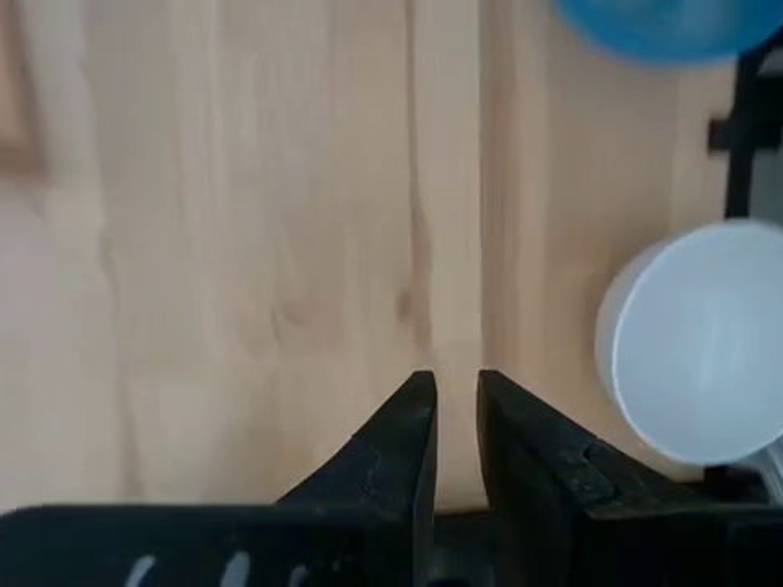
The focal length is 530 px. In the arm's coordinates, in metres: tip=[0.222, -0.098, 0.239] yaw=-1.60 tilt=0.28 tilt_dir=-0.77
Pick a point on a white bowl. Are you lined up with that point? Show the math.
White bowl: pixel (718, 308)
Spot straight below the gripper: (357, 275)
Offset right in the picture ~ 0.254 m
Offset up in the picture ~ -0.027 m
Picture right, in the arm's axes = (cos(yaw), sin(yaw)) = (cos(-1.60), sin(-1.60)) = (-0.029, -1.000)
Picture up, in the arm's axes = (-sin(yaw), cos(yaw)) = (1.000, -0.029)
Move = offset right * picture right + offset up * picture up = 0.254 * (-0.029, -1.000) + (-0.027) * (1.000, -0.029) = (-0.034, -0.253) m
Goal = tip + move = (0.222, -0.098) + (-0.034, -0.253) = (0.188, -0.351) m
Length of the move = sqrt((-0.034)**2 + (-0.253)**2) = 0.255 m
Lined up (within 0.02 m)? 0.255 >= 0.02, so no
